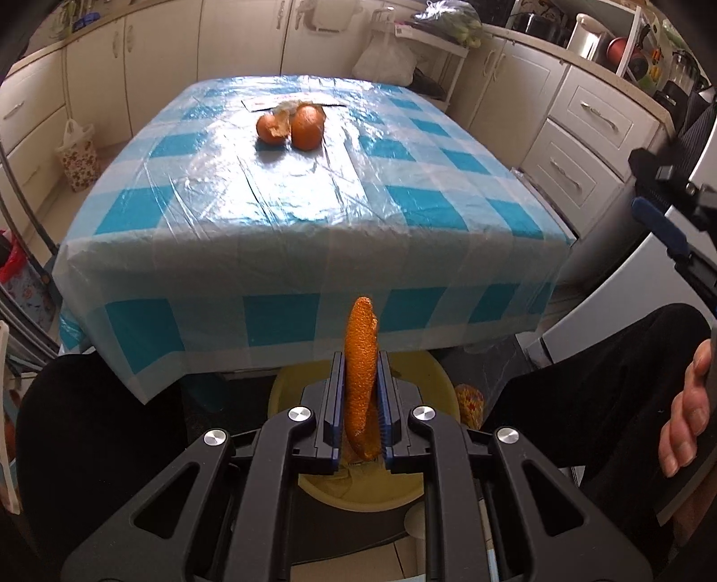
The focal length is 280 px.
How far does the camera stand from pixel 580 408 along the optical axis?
26.3 cm

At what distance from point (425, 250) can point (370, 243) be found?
0.141ft

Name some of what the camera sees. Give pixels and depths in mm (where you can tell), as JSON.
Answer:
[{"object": "yellow bin", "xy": [287, 390], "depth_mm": 279}, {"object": "floral bag", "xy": [81, 152]}, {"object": "paper scrap", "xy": [269, 101], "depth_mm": 305}, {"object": "blue-checked tablecloth", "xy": [314, 202], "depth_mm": 176}]

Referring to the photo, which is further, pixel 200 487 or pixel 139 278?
pixel 139 278

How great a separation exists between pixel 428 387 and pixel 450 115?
3.744ft

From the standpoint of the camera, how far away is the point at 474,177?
26.7cm

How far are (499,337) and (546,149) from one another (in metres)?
0.685

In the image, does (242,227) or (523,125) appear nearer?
(242,227)

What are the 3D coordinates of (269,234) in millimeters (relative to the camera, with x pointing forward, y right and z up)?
(151, -50, 33)

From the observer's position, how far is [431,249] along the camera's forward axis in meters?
0.190

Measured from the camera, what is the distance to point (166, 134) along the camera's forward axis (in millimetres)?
212

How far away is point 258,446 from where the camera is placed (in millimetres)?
61

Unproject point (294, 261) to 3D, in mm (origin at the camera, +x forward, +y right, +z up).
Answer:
(164, -38, 18)

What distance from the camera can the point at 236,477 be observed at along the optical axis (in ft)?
0.190

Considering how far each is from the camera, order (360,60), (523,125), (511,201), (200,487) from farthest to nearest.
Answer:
(360,60), (523,125), (511,201), (200,487)

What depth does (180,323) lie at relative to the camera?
0.168 metres

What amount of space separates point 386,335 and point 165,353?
192mm

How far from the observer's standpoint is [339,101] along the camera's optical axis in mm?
343
